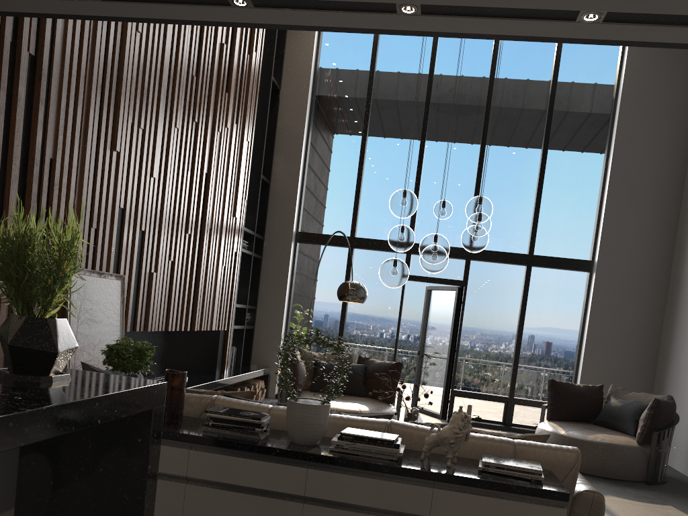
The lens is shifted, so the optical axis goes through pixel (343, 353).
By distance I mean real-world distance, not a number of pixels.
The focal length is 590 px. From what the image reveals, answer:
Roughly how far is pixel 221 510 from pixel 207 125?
436 centimetres

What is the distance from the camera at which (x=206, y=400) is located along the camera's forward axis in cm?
323

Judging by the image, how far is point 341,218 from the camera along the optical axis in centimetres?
880

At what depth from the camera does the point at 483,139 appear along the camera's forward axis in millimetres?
8340

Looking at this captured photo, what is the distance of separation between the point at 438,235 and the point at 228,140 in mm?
3070

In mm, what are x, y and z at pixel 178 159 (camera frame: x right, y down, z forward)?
(-1509, -1769, 5357)

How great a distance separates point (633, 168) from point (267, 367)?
577 centimetres

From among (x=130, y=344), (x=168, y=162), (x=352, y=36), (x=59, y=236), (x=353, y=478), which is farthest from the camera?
(x=352, y=36)

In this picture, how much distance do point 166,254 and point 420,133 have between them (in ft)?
15.8

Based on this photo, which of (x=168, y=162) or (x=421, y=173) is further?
(x=421, y=173)

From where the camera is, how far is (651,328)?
314 inches

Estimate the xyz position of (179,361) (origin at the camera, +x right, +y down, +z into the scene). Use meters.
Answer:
(-1.90, 0.08, 6.76)

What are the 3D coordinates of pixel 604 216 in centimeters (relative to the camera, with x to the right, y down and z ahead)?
(354, -186, 799)

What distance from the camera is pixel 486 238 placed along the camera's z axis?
5.01 metres

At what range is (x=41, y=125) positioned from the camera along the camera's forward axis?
11.4 feet

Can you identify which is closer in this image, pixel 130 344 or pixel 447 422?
pixel 130 344

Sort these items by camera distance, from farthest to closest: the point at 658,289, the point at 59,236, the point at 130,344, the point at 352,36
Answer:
the point at 352,36 > the point at 658,289 > the point at 130,344 > the point at 59,236

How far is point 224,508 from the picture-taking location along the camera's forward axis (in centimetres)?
277

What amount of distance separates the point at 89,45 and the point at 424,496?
11.8 ft

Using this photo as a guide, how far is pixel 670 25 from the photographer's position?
237cm

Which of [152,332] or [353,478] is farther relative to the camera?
[152,332]

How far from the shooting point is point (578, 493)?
295 centimetres

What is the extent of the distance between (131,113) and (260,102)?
13.3 ft
